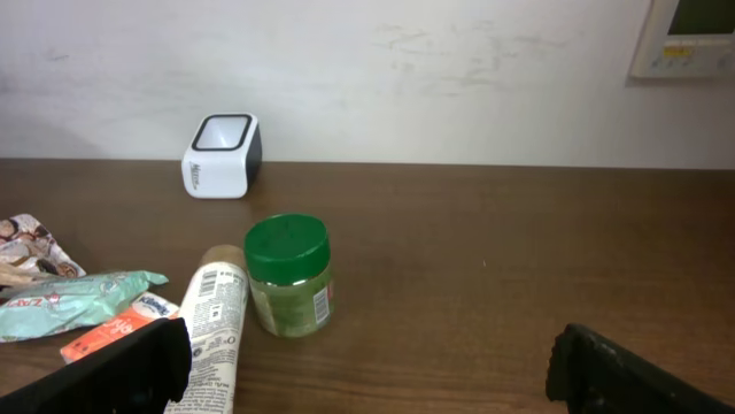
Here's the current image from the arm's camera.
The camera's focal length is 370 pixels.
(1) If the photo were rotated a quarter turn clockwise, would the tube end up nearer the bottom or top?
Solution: Top.
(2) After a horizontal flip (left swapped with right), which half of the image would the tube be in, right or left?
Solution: Right.
